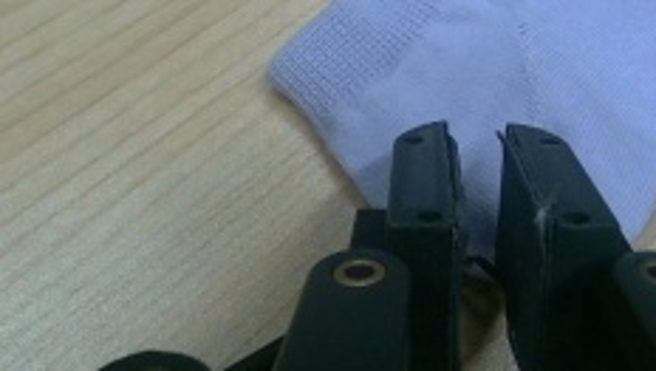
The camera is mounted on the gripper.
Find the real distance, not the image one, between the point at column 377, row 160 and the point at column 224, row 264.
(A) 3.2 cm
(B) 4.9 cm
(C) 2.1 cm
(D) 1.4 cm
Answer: A
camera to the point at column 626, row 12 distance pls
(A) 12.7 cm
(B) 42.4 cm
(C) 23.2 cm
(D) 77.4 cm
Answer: A
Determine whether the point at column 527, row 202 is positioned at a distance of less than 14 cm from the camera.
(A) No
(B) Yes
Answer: B
